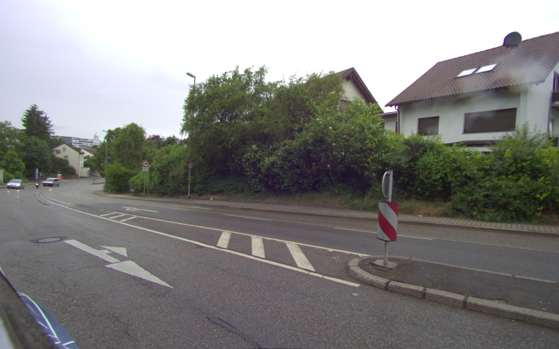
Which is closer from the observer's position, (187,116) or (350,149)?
(350,149)

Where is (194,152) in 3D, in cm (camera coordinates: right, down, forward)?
(-591, -147, 2131)

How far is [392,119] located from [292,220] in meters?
19.4

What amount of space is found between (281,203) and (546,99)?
18.0m

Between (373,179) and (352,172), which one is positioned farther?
(352,172)

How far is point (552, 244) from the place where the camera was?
32.4ft

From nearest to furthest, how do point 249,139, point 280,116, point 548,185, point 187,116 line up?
point 548,185 < point 280,116 < point 249,139 < point 187,116

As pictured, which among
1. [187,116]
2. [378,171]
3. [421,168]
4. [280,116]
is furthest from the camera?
[187,116]

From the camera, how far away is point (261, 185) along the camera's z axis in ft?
63.8

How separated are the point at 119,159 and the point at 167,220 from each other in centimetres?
3946

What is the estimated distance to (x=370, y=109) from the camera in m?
17.5

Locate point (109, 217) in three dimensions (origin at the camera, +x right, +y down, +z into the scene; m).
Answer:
(-6.50, 1.70, 11.41)

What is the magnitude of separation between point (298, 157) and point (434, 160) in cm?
713

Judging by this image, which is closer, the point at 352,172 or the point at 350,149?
the point at 350,149

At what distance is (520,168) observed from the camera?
1102 cm

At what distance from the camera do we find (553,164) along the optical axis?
10.5 metres

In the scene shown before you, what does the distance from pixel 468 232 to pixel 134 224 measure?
1262 cm

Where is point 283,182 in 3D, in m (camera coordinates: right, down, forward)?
(0.52, 0.55, 18.21)

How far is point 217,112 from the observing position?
20831 mm

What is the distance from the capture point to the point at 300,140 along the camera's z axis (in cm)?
1611

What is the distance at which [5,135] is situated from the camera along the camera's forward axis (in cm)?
7131

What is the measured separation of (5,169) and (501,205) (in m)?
87.5

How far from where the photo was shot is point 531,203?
1024cm
